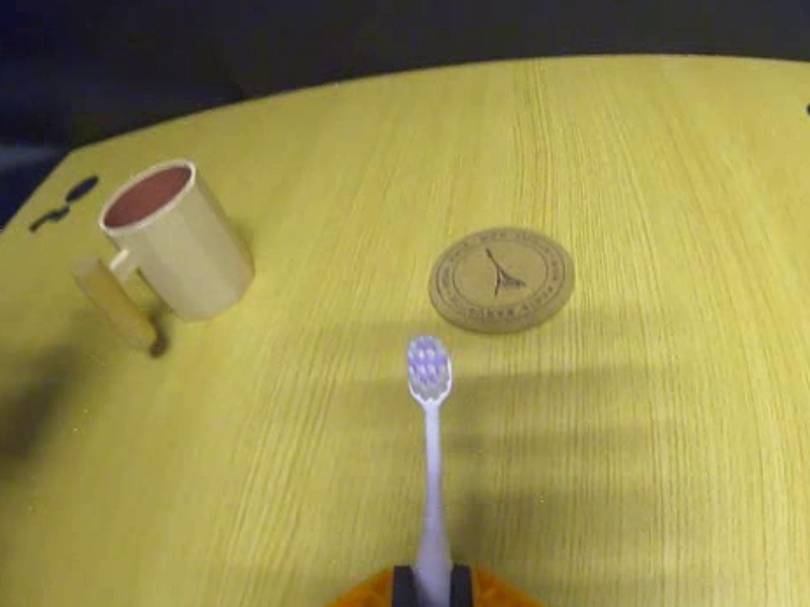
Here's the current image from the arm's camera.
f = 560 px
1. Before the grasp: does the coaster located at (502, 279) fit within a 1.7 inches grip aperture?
nope
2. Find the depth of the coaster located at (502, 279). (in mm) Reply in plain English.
The coaster located at (502, 279) has a depth from the camera of 345 millimetres.
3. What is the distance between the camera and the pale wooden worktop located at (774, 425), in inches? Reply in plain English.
Relative to the camera, the pale wooden worktop located at (774, 425) sits at a depth of 9.6 inches.
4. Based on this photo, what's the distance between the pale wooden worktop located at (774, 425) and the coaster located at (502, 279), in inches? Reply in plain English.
A straight line from the pale wooden worktop located at (774, 425) to the coaster located at (502, 279) would be 7.4 inches long.
